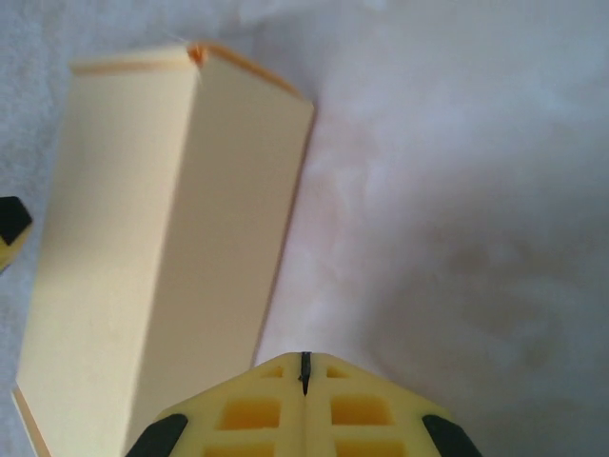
Question: Can you tell me whether the point at 327,215 or the point at 445,237 is closer to the camera? Reply in plain English.
Answer: Closer: the point at 445,237

Question: Can you tell me whether the point at 532,169 or the point at 93,164 is closer to the camera? Reply in plain English.
Answer: Closer: the point at 532,169

Question: Can you tell me whether the point at 78,204 or the point at 471,228 is closer to the camera? Reply in plain English.
Answer: Closer: the point at 471,228

Question: I want to know how far the point at 457,184 is from the camera. (Unit: millimeters) Reply in plain English.
Answer: Roughly 91 mm.

Question: How much distance lies between the point at 93,164 and the point at 327,215, point to point, in millimeters? Reply in plain English.
Answer: Close to 84 mm.

Question: Could you tell me how far apart the point at 457,184 and the point at 471,228 really are, in millimeters? Reply in plain English.
Answer: My estimate is 11 mm.

Question: how far is it the point at 532,169 to the point at 445,237
(Unit: millimeters) Reply in plain English.
Answer: That's roughly 24 mm.

